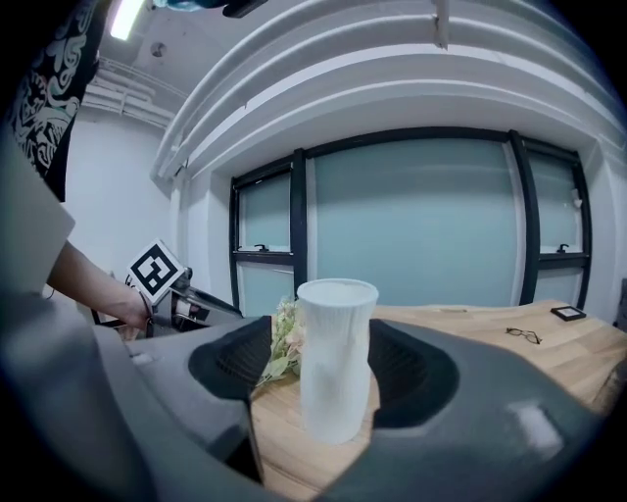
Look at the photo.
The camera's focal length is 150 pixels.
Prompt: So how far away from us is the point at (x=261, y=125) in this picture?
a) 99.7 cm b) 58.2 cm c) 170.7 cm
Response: a)

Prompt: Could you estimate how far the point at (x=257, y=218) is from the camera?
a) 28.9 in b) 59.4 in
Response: b)

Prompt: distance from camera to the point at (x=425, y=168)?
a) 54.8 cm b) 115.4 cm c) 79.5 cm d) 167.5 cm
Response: c)

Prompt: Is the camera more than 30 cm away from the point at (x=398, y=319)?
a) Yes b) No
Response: a)

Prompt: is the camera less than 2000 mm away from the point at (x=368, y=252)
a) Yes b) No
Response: a)

